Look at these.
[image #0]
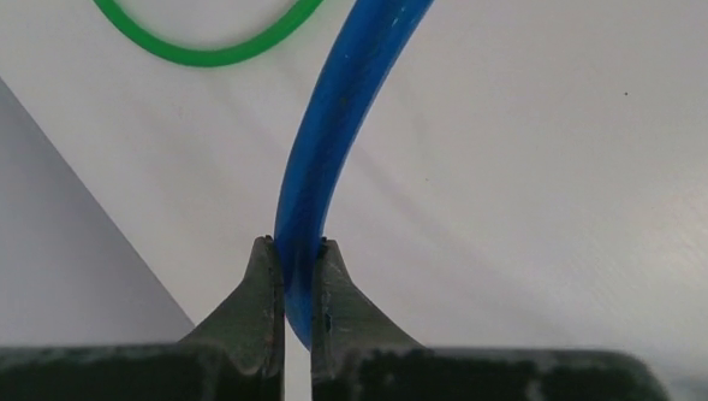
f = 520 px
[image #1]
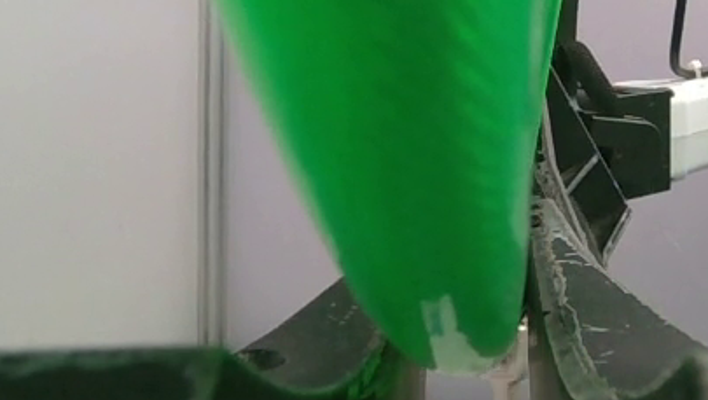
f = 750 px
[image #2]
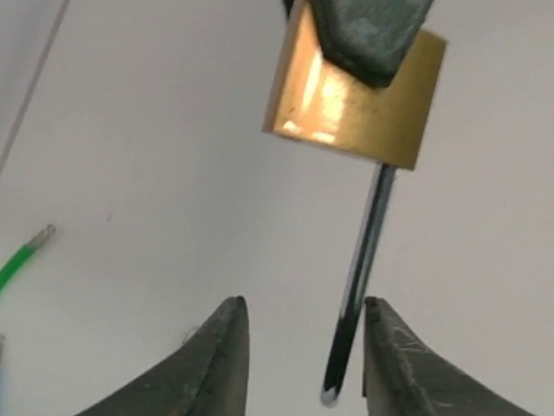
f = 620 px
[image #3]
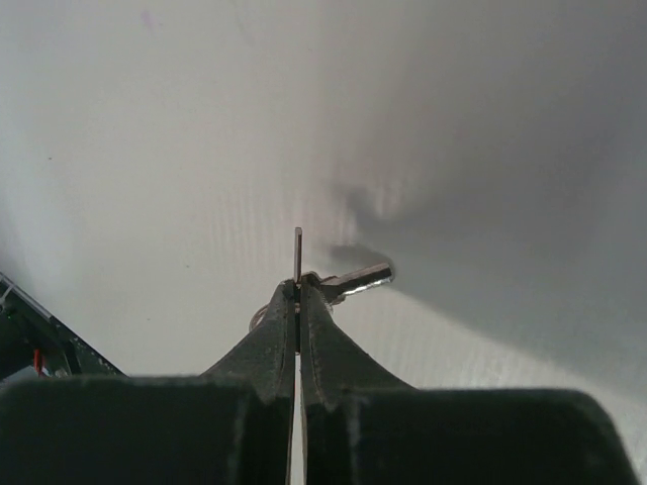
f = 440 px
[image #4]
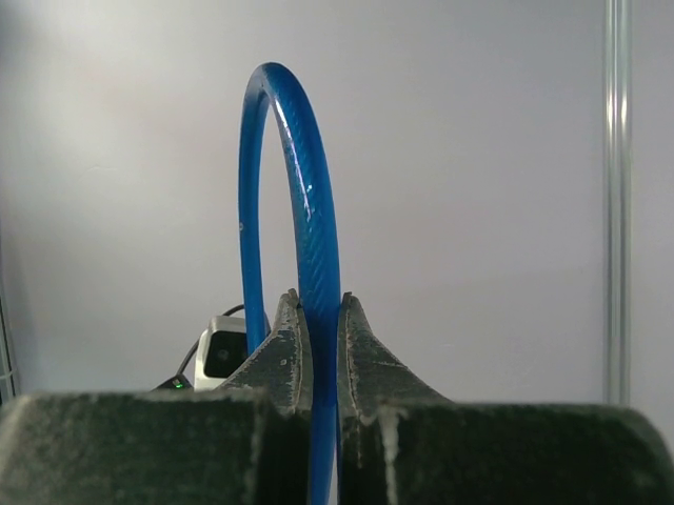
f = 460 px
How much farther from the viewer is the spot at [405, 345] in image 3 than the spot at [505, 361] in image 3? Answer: Approx. 2.1 centimetres.
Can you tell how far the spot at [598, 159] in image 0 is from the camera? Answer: Approx. 29.1 centimetres.
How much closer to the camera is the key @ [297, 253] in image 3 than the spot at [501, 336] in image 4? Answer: 63.9 centimetres.
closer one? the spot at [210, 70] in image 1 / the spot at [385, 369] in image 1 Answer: The spot at [385, 369] in image 1.
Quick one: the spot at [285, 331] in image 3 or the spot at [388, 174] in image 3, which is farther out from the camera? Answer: The spot at [388, 174] in image 3.
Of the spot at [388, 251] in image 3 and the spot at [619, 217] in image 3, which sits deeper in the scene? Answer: The spot at [388, 251] in image 3.
